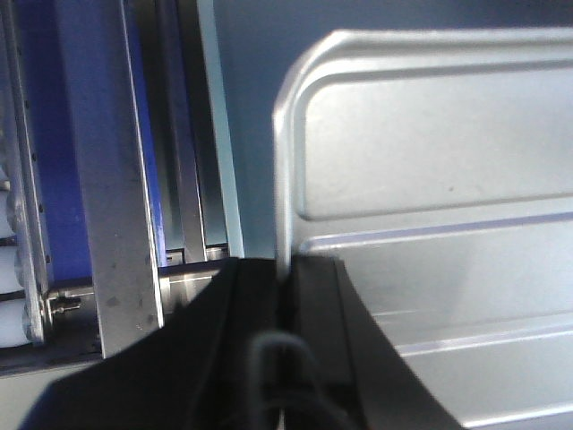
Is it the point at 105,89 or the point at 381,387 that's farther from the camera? the point at 105,89
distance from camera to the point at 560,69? 13 centimeters
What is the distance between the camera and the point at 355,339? 8 centimeters
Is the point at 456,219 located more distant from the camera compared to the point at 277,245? yes
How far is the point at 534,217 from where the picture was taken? 14 centimeters
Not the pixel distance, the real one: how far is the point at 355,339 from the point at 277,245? 4 centimeters
